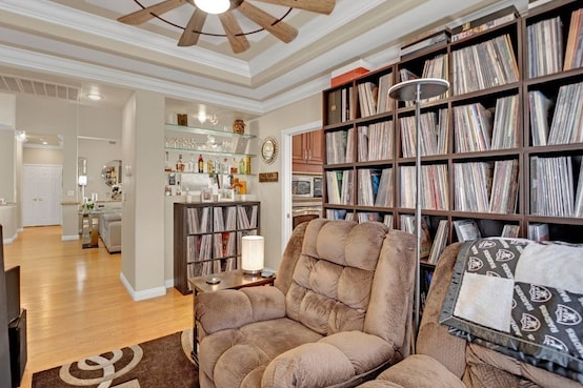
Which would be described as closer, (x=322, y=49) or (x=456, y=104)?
(x=456, y=104)

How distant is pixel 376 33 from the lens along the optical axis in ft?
7.70

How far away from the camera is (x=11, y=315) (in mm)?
1911

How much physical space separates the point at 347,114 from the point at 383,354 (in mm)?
1861

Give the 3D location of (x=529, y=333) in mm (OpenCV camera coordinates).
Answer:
(863, 508, 1145)

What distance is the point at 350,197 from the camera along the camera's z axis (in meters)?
2.56

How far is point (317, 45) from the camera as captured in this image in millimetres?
2669

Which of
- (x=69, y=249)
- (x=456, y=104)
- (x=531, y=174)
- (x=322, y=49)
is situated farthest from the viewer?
(x=69, y=249)

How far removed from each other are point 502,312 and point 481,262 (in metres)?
0.22

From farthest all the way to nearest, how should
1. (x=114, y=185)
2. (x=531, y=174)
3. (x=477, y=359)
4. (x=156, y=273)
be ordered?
(x=114, y=185)
(x=156, y=273)
(x=531, y=174)
(x=477, y=359)

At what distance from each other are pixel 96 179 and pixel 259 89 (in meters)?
6.81

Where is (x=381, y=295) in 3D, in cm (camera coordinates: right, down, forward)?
(44, 51, 153)

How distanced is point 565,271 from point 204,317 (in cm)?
162

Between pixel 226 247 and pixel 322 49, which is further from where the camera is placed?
pixel 226 247

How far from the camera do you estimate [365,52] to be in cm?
263

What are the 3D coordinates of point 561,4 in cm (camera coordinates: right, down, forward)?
(132, -93, 154)

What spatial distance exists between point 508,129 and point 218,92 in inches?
122

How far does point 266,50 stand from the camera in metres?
3.05

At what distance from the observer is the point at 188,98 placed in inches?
143

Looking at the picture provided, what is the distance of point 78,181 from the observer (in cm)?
760

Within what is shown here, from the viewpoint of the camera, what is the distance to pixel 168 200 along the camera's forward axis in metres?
3.75

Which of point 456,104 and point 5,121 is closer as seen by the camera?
point 456,104

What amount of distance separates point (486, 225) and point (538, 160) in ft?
1.69
